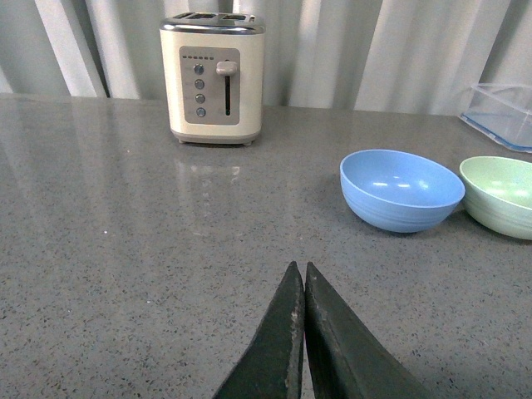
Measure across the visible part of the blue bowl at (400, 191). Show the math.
True span ≈ 11.4 cm
Opposite edges: (341, 180), (457, 203)
Apparent span = √((457 - 341)² + (203 - 180)²) = 118 px
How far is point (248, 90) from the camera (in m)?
0.495
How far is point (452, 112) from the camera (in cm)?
77.1
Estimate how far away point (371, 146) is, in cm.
58.9
